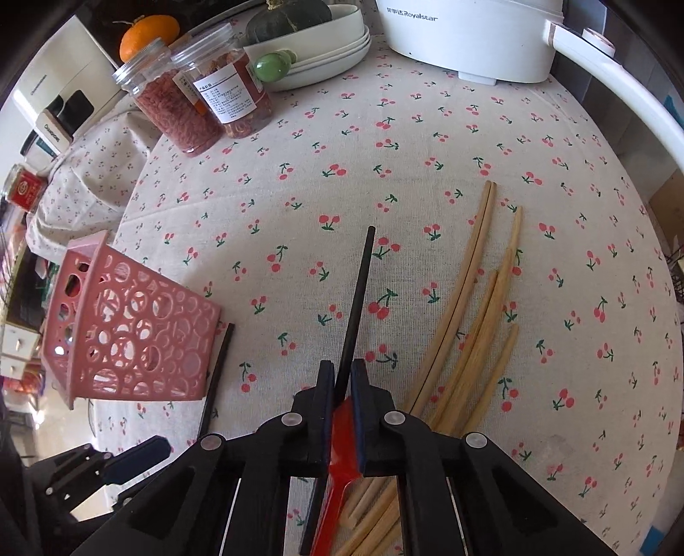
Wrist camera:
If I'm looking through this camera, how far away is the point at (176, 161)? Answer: around 9.1 in
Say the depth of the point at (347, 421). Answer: around 4.4 in
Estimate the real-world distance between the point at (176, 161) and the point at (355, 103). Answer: around 8.3 in
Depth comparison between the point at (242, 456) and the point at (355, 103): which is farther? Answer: the point at (355, 103)
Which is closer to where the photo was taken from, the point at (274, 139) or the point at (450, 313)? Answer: the point at (450, 313)
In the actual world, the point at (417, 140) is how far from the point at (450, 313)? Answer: around 5.3 in
